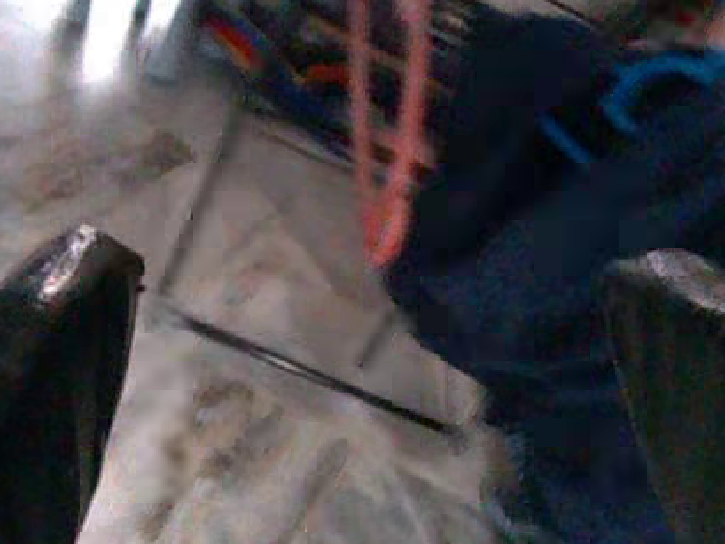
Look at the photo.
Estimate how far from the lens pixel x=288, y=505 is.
I'd say 981mm.

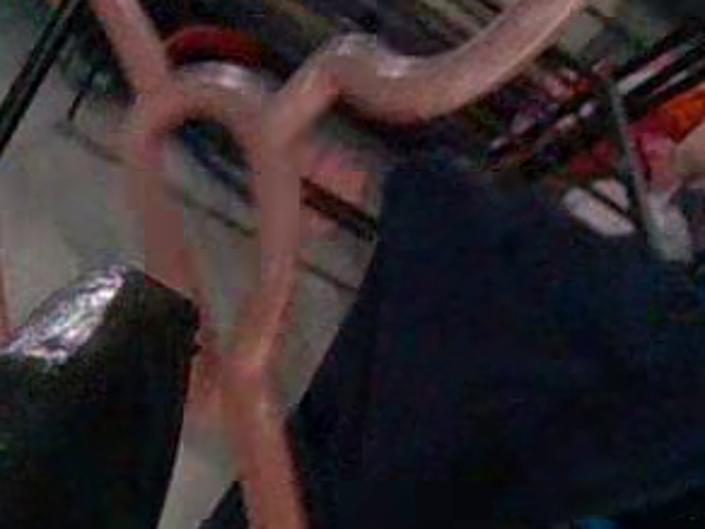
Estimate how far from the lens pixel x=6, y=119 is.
I'd say 692mm.

